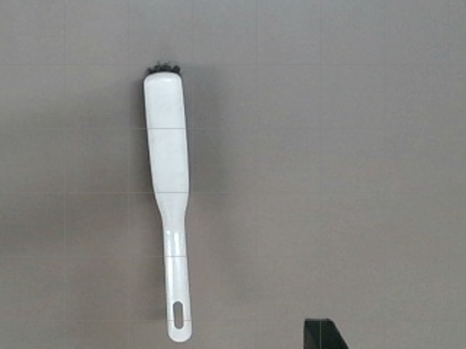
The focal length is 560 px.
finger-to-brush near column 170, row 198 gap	17.2 inches
